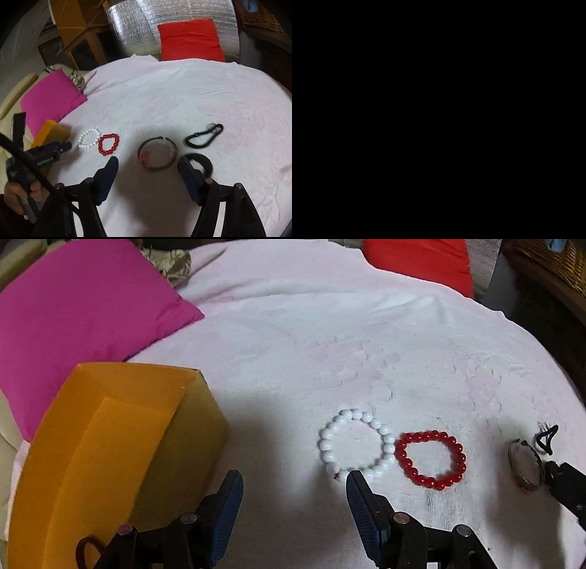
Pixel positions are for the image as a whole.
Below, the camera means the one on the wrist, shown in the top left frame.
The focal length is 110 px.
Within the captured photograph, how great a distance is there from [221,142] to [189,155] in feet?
0.192

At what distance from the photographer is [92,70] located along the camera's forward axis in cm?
63.9

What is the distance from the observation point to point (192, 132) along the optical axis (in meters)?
0.182

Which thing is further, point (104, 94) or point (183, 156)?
point (104, 94)

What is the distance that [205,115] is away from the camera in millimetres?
197

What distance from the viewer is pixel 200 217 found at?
4.0cm

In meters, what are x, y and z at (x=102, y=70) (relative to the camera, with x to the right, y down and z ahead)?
(-0.256, -0.331, 0.543)

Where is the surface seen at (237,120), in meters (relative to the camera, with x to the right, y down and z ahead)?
(0.172, -0.016, 0.164)

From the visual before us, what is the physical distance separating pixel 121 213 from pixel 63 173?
0.629 ft

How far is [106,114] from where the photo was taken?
0.312 m

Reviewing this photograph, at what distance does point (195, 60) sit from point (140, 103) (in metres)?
0.370

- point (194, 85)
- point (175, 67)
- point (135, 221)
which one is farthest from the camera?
point (175, 67)

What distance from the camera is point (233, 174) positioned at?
0.112 m

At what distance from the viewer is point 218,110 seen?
0.637 feet

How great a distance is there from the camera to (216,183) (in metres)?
0.066

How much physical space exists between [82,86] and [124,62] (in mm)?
279

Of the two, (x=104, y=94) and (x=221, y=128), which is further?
(x=104, y=94)
